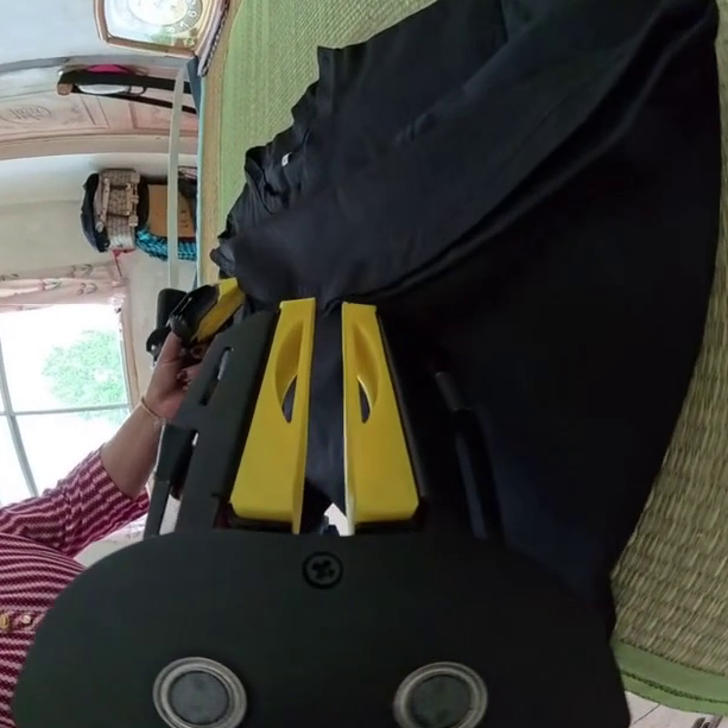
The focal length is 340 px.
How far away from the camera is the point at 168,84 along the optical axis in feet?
2.929

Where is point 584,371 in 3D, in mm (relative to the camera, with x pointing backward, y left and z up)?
(-103, -76, -5)

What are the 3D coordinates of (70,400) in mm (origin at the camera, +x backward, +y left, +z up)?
(-2701, 3067, -513)

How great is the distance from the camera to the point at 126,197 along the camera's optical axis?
178.7cm

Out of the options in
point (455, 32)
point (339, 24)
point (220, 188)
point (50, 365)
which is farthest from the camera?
point (50, 365)

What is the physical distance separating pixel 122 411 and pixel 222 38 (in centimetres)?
359.3

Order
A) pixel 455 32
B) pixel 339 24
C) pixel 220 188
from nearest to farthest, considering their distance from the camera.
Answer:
pixel 455 32, pixel 339 24, pixel 220 188

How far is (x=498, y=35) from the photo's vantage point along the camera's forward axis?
9.8 cm

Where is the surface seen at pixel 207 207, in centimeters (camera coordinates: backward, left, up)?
(-85.9, 46.9, 46.3)

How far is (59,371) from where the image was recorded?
2.564m

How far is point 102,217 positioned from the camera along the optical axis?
5.661 ft

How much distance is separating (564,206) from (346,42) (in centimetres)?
27.3

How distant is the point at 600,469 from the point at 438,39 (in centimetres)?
21.6

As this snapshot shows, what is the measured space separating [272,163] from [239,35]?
1.630 ft

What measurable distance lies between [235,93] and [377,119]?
60.1 centimetres

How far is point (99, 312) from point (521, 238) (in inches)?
143.80

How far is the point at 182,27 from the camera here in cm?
61.6

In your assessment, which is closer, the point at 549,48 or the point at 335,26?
the point at 549,48

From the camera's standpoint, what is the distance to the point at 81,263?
227.9cm

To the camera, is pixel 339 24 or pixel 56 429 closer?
pixel 339 24

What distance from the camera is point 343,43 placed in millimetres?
214

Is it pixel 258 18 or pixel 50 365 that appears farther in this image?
pixel 50 365

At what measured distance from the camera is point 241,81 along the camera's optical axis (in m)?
0.483
